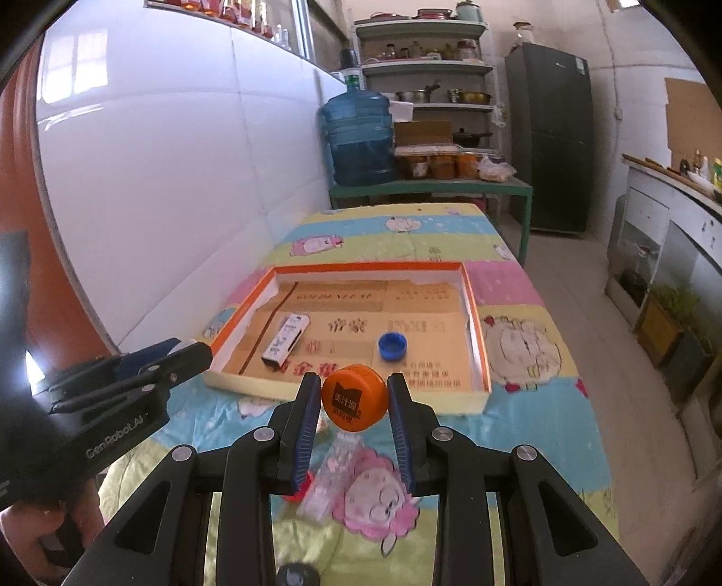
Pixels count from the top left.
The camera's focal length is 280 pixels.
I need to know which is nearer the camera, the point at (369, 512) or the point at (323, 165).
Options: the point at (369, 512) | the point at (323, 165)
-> the point at (369, 512)
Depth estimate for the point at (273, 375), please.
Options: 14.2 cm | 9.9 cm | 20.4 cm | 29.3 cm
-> 29.3 cm
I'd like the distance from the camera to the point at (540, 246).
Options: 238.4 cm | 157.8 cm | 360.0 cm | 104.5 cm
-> 157.8 cm
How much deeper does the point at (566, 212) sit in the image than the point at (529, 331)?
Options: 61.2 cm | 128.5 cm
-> 128.5 cm
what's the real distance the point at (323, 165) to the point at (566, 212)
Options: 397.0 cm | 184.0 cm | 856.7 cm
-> 184.0 cm
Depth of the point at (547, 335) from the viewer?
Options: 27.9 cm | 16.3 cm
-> 27.9 cm
